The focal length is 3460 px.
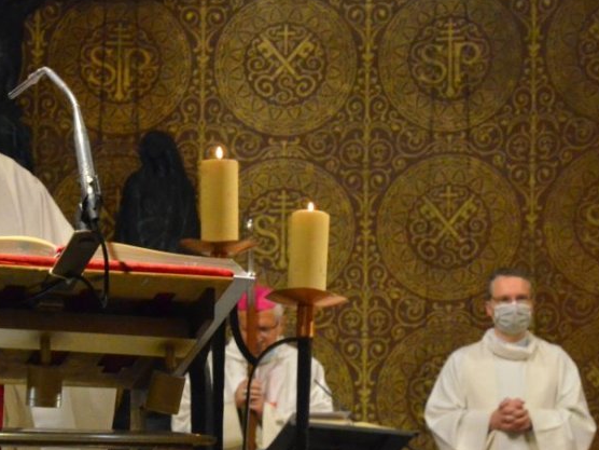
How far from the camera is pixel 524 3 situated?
19.0 meters

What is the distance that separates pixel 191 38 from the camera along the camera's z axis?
19674 millimetres

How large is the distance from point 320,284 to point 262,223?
44.1 ft

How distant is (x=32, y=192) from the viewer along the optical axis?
7179mm

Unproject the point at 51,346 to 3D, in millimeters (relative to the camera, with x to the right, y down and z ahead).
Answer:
(-370, 181, 5145)

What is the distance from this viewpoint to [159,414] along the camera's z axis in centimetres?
588

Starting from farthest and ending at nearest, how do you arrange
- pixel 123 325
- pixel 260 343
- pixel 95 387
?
pixel 260 343 → pixel 95 387 → pixel 123 325

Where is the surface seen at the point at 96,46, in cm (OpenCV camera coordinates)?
(-114, -100, 1947)

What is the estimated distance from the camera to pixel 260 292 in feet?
53.4

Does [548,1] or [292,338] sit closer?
[292,338]

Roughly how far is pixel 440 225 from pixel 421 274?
0.96 feet

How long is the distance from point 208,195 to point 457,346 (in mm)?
12693

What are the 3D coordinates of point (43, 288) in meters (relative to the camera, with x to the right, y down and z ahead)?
(-0.36, 0.09, 4.87)

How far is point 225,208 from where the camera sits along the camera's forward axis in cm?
624

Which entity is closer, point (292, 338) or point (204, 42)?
point (292, 338)

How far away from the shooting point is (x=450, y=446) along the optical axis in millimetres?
17327

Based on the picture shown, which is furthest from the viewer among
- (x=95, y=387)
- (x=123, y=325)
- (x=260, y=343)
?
(x=260, y=343)

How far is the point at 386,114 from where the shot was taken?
19376 mm

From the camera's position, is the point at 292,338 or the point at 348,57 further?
the point at 348,57

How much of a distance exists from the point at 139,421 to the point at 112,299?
61 centimetres

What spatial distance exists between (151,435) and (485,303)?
13.7m

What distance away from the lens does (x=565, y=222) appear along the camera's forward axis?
1864cm

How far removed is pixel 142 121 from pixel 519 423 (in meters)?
3.66
